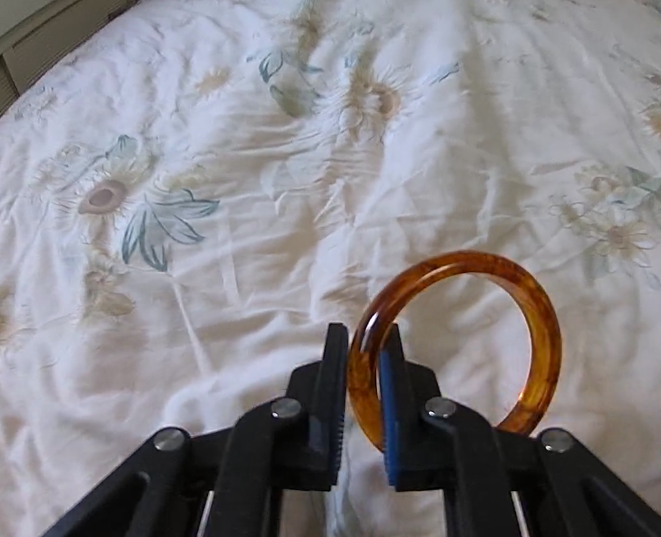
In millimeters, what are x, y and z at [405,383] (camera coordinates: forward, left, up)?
(93, -19, -30)

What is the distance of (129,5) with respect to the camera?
128.0 centimetres

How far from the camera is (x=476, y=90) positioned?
31.2cm

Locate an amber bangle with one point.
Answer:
[546,344]

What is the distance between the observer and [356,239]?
222 mm

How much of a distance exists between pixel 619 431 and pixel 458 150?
0.22 metres

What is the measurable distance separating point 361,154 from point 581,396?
9.15 inches

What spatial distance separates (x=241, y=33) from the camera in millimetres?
469

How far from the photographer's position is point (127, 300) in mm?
213

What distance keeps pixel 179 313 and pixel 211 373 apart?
4.3 centimetres

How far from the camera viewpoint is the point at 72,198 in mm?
292

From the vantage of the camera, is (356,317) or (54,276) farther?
(54,276)

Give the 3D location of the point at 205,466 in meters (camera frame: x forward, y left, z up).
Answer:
(0.069, 0.027, -0.042)

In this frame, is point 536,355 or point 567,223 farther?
point 567,223

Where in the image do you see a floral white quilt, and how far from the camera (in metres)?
(307, 115), 0.325 metres

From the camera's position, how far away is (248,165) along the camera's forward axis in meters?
0.28

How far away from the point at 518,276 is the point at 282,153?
0.23 m

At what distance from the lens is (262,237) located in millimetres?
241
